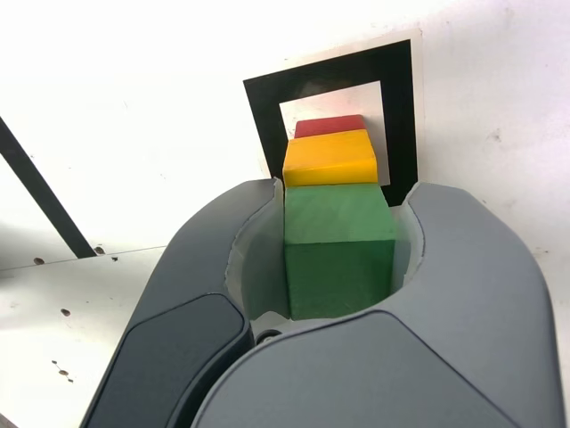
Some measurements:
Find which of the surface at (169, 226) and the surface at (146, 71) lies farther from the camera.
the surface at (169, 226)

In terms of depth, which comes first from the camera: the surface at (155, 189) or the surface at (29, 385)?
the surface at (155, 189)

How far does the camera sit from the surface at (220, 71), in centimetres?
20.8 cm

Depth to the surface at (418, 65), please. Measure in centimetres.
19.6 cm

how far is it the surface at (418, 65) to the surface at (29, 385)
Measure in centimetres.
55.3 cm

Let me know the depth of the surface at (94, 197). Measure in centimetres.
26.7 cm

